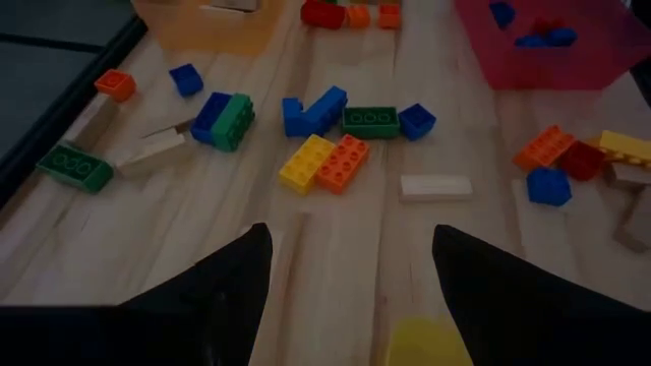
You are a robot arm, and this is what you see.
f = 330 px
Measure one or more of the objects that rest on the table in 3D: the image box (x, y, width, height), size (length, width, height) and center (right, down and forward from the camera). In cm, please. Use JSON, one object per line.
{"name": "yellow block", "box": [279, 134, 57, 61], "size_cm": [6.4, 3.5, 2.2], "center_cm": [-1.8, -1.8, 35.6]}
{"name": "green toy brick", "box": [37, 143, 77, 50], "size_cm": [7.4, 3.7, 2.3], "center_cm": [-26.5, -1.3, 35.1]}
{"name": "orange toy brick", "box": [316, 134, 53, 60], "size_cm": [6.6, 3.4, 2.3], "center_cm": [2.0, -1.9, 35.6]}
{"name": "green toy brick", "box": [211, 94, 44, 57], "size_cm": [6.4, 2.4, 3.2], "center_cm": [-10.5, -6.7, 38.2]}
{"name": "green toy brick", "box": [343, 107, 57, 32], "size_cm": [6.3, 3.5, 2.4], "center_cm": [5.2, -6.8, 38.9]}

